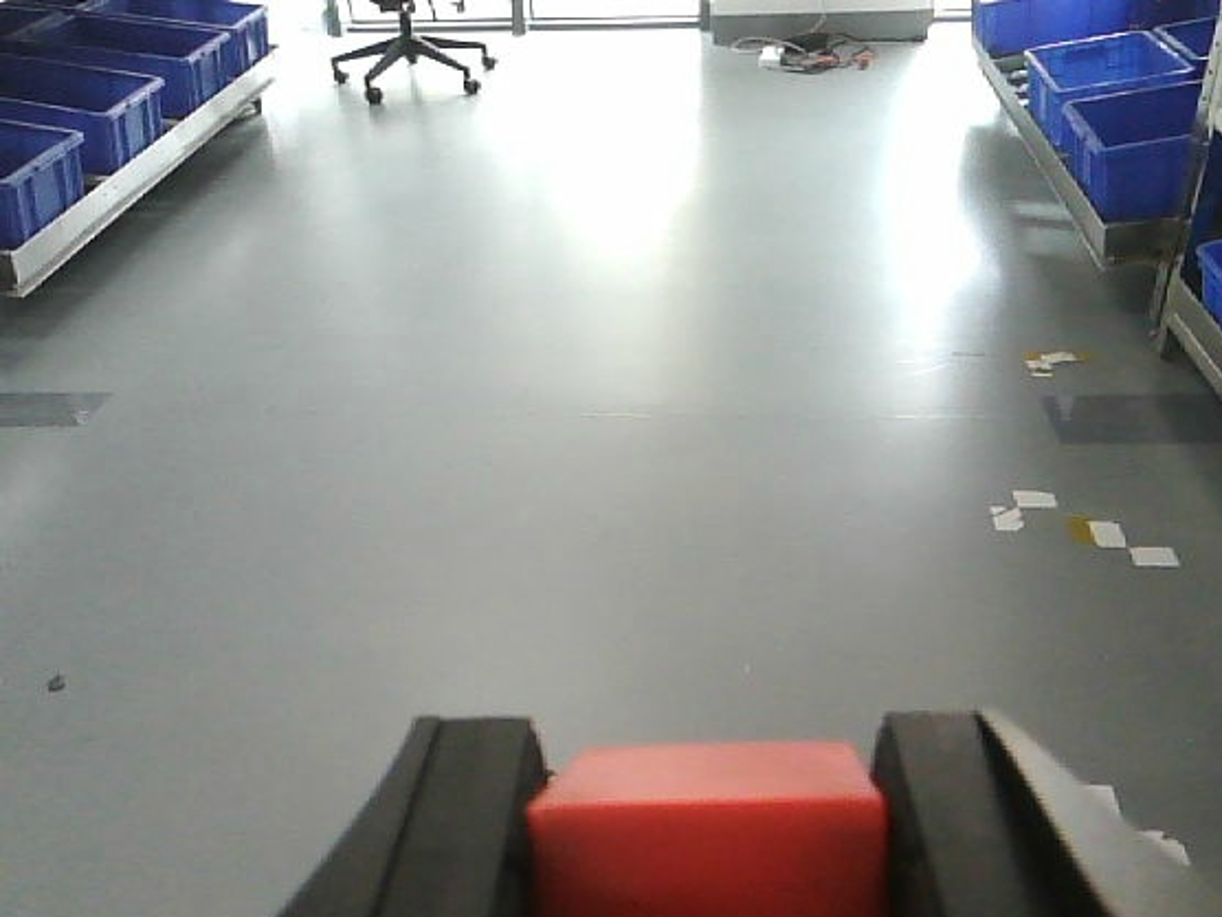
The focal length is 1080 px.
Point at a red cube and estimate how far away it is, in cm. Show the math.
Position in the image: (711, 913)
Edge pixels: (535, 907), (885, 896)
Apparent size = √((885 - 535)² + (907 - 896)²) = 350 px
Real size ≈ 3.1 cm
Depth = focal length · real size / apparent size = 1080 · 3.1 / 350 = 9.6 cm
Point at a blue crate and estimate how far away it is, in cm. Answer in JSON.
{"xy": [40, 177], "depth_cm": 237.4}
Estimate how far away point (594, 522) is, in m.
1.860
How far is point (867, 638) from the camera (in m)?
1.599
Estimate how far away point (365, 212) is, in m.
3.094
